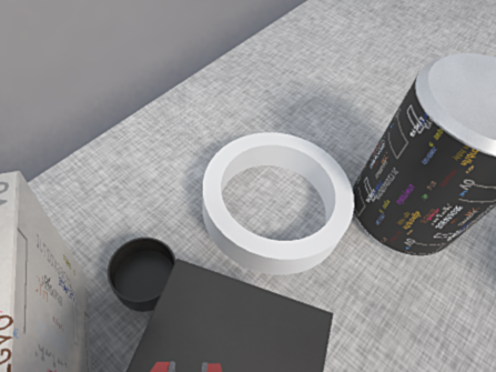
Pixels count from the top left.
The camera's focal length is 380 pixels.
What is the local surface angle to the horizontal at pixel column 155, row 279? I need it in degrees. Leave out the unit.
0
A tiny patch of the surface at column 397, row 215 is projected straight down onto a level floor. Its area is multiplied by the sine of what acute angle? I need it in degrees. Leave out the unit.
0
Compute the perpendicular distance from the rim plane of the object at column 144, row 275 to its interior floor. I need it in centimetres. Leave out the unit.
1.5
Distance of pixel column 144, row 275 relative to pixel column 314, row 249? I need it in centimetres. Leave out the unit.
10.3
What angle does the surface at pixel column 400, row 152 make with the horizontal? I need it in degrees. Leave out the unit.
90
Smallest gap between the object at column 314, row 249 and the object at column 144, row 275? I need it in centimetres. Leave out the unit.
3.0
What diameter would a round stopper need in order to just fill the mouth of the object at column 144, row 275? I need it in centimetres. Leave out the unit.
3.7
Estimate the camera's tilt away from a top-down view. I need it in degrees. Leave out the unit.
35
